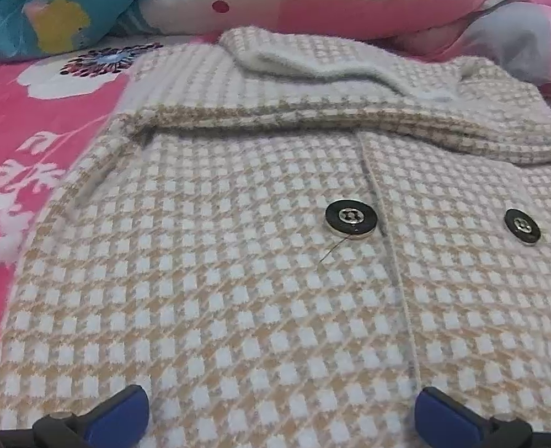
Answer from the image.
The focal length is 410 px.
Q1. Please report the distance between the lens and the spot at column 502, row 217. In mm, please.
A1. around 232 mm

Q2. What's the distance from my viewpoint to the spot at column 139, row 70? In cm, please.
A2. around 36.8 cm

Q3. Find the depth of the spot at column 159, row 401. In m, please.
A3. around 0.134 m

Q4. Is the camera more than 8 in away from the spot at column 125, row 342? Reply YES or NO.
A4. NO

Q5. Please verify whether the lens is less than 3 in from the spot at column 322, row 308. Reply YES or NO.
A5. NO

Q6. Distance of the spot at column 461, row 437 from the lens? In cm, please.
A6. around 9.5 cm

